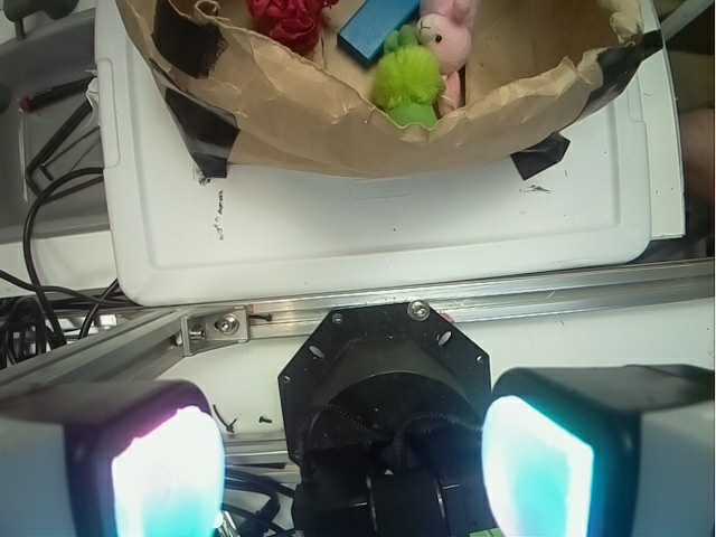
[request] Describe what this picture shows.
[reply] A robot gripper with two glowing fingers faces an open brown paper bag holding a few colourful items, with metal rails and black cables around it.
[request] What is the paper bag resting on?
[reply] The paper bag is resting on a white plastic lid or board.
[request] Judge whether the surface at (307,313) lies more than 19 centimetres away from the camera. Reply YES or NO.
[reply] YES
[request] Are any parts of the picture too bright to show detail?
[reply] Yes, the glowing gripper fingertips at the bottom are so bright that they look washed out.
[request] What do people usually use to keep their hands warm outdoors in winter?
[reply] Gloves or mittens
